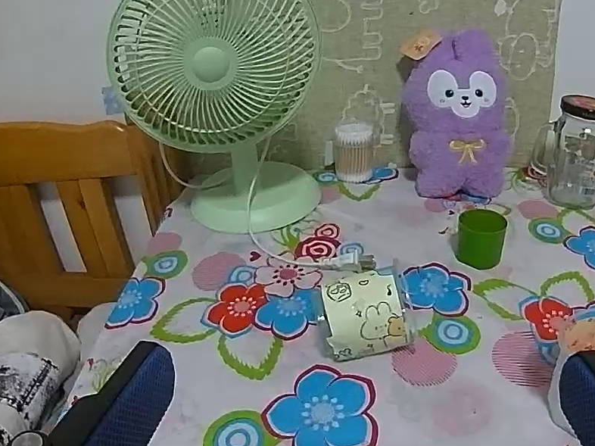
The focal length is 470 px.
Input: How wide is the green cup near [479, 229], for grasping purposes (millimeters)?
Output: 50 millimeters.
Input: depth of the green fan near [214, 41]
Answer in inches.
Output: 15.6 inches.
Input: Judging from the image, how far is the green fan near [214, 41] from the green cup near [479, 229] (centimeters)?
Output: 33.2 centimeters.
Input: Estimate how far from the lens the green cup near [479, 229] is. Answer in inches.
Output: 19.5 inches.
